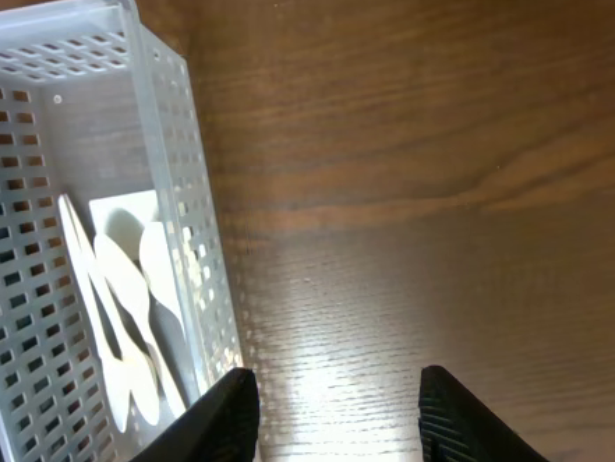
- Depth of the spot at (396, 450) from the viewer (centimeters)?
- 32.5 cm
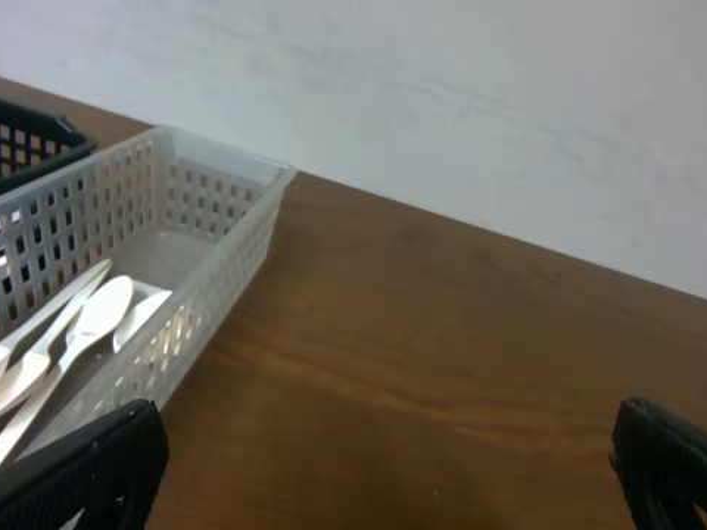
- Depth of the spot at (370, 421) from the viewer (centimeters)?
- 31.4 cm
